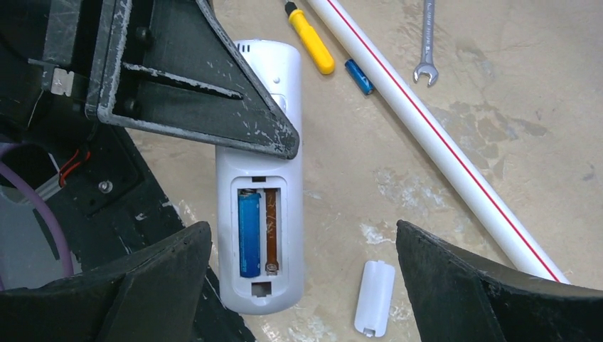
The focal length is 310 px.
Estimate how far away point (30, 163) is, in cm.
33.7
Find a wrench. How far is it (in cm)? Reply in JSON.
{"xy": [426, 68], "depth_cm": 32.2}
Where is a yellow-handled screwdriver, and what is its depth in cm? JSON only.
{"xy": [319, 53], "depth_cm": 32.6}
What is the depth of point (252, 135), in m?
0.141
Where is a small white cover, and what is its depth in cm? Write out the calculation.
Pixel: (371, 309)
Edges: (359, 296), (390, 301)
Size in the image = sqrt((390 - 359)^2 + (301 - 296)^2) = 31 px
Actual size: about 2.7 cm
Distance = focal length * actual size / size in the image = 310 * 2.7 / 31 = 27.0 cm
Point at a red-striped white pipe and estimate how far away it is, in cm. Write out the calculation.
Pixel: (515, 241)
Edges: (426, 152), (447, 134)
Size in the image = sqrt((447 - 426)^2 + (152 - 134)^2) = 28 px
Actual size: about 2.4 cm
Distance = focal length * actual size / size in the image = 310 * 2.4 / 28 = 26.6 cm
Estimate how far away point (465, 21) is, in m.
0.336
